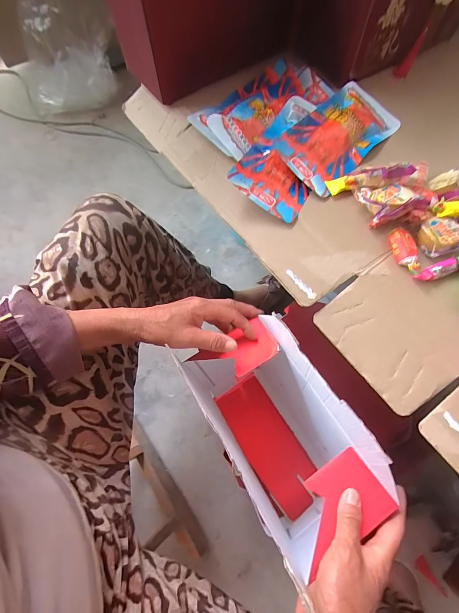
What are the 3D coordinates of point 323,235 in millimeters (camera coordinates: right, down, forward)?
(114, -86, 360)

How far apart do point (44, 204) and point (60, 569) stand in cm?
117.0

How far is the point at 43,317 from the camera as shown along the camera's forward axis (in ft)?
1.001

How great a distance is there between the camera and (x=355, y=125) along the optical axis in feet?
1.365

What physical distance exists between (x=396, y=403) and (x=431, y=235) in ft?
0.621

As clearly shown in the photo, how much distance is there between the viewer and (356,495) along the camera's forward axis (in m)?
0.302

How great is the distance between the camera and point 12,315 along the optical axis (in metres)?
0.299

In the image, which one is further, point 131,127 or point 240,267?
point 131,127

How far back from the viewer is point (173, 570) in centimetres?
36.2

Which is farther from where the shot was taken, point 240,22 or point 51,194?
point 51,194

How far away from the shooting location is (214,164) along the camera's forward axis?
1.384 feet

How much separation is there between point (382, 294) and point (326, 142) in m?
0.225

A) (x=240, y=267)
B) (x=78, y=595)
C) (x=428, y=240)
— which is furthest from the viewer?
(x=240, y=267)

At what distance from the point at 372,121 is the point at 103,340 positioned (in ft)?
1.553

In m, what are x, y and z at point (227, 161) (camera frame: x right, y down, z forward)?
(-0.003, -0.204, 0.417)

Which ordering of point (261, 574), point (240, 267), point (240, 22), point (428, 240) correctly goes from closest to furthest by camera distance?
point (428, 240)
point (240, 22)
point (261, 574)
point (240, 267)

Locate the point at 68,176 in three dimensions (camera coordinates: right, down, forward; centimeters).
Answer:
(-55.5, -44.9, 102.1)

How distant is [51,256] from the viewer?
37.7 centimetres

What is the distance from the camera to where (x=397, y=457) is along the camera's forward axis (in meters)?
0.561

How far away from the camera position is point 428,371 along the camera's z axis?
0.985 feet

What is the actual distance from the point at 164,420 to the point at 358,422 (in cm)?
55.2

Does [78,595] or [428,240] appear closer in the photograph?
[78,595]

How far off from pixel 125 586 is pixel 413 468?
0.544 meters
